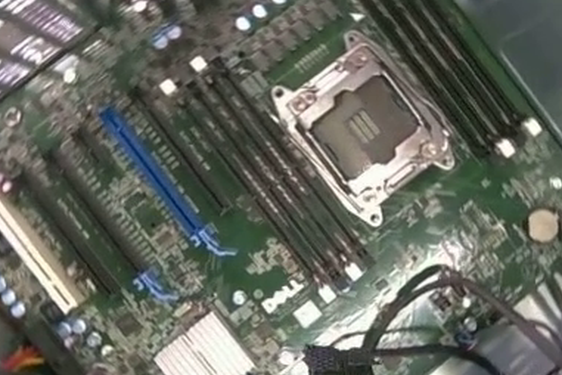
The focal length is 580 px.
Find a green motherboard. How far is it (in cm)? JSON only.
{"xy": [220, 254], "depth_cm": 33.5}
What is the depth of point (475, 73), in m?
0.35
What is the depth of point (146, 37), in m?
0.35
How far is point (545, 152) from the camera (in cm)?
35.9
